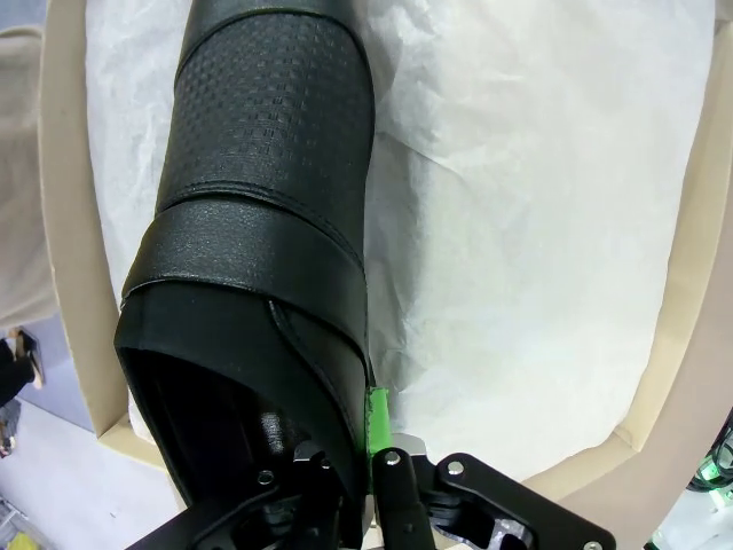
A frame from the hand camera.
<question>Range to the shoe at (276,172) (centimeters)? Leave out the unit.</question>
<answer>9.7</answer>
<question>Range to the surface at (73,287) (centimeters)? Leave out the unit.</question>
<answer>20.6</answer>
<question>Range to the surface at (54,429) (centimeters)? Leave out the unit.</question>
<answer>167.9</answer>
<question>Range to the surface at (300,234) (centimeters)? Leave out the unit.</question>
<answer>9.7</answer>
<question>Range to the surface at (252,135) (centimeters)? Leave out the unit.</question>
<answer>9.7</answer>
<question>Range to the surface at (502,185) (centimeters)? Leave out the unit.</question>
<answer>16.9</answer>
